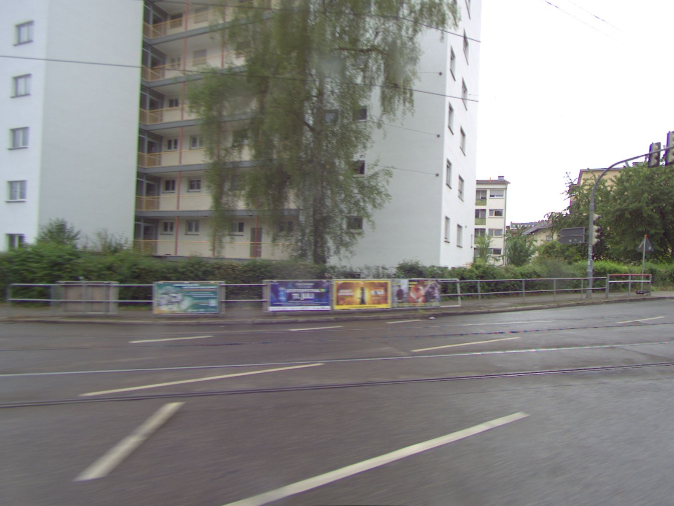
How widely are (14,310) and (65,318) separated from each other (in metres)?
2.79

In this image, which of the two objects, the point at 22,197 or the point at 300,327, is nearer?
the point at 300,327

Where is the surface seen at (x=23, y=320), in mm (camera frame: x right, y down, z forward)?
(-8375, 1733, 11660)

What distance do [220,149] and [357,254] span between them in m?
8.74

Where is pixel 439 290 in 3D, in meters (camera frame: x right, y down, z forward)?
(4.08, 1.42, 16.24)

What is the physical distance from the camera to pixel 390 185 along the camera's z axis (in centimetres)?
2064

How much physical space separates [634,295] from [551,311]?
9.78m

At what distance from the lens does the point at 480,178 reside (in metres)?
60.1

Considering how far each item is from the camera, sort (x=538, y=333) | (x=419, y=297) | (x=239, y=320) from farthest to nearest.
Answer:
1. (x=419, y=297)
2. (x=239, y=320)
3. (x=538, y=333)

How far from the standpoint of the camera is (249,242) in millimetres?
26401

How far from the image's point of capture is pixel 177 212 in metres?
28.7

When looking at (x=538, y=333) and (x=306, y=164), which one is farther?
(x=306, y=164)

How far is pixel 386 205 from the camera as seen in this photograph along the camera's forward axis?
20.7 m

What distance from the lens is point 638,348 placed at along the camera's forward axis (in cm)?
675

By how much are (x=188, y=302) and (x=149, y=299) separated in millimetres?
3142

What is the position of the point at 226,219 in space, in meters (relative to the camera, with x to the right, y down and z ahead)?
(-4.33, -1.28, 16.62)

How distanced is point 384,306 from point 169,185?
71.4ft

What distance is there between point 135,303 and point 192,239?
1452 cm

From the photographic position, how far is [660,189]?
29.1 meters

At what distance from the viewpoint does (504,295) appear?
16369 mm

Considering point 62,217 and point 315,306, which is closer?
point 315,306

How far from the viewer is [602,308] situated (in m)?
13.4

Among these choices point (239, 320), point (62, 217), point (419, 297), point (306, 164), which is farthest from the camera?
point (62, 217)
